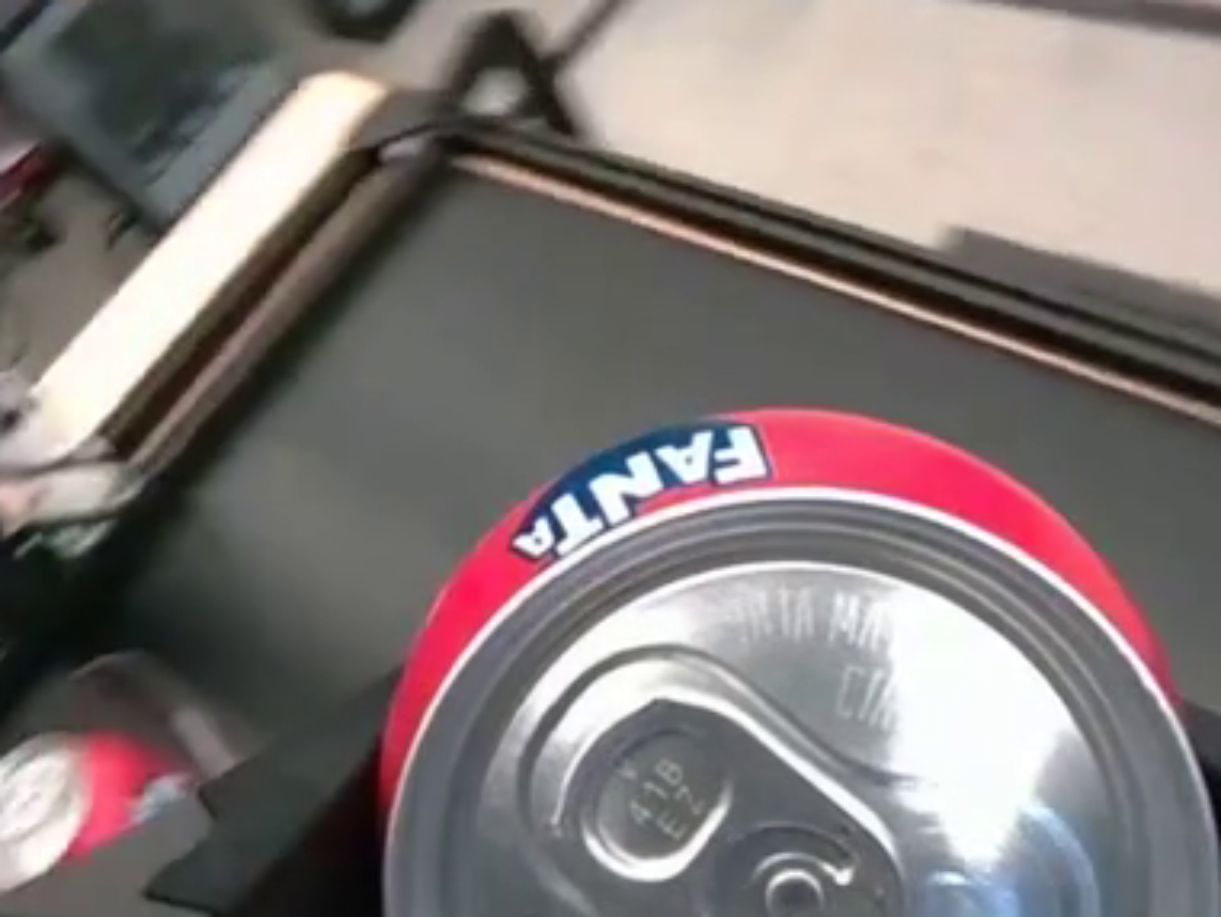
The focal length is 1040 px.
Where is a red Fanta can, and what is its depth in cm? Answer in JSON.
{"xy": [802, 787], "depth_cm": 6.9}
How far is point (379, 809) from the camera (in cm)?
7.8
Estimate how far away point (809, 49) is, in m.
1.83
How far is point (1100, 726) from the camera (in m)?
0.07
